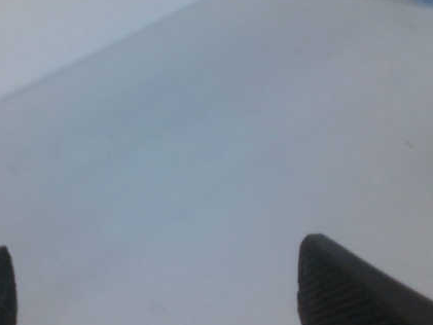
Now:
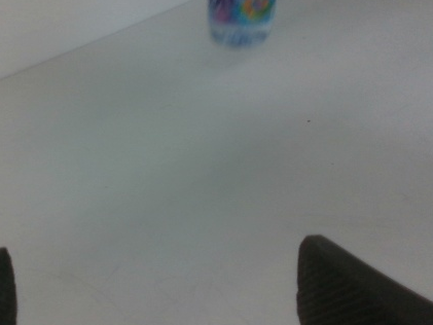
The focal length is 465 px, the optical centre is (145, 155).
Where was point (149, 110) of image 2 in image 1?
[246, 111]
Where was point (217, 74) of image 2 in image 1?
[323, 66]
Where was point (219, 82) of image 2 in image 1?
[325, 78]
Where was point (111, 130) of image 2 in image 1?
[205, 134]
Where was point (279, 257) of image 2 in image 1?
out of view
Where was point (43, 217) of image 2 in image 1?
[141, 240]
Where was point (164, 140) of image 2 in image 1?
[263, 153]
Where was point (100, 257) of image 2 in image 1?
[202, 299]
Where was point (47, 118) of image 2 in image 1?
[137, 113]
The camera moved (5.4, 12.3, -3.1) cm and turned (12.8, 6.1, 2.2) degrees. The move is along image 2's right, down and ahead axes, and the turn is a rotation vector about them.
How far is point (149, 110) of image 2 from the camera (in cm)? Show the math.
Match in image 1: (246, 111)
Lens distortion: small
Without the rotation = (246, 111) rotated by (-12.8, -6.1, -2.2) degrees = (195, 212)
Disparity in y = 212 - 110 = 102 px
Pixels from centre = 212 - 155 = 57 px
Depth = (focal length * move down - pixels from centre * move ahead) / disparity = (465 * 12.3 - 57 * (-3.1)) / 102 = (5719.5 - (-176.7)) / 102 = 5896.2 / 102 = 57.8 cm
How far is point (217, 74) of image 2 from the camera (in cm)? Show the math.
Match in image 1: (323, 66)
Lens distortion: small
Without the rotation = (323, 66) rotated by (-12.8, -6.1, -2.2) degrees = (264, 167)
Disparity in y = 167 - 74 = 93 px
Pixels from centre = 167 - 155 = 12 px
Depth = (focal length * move down - pixels from centre * move ahead) / disparity = (465 * 12.3 - 12 * (-3.1)) / 93 = (5719.5 - (-37.2)) / 93 = 5756.7 / 93 = 61.9 cm
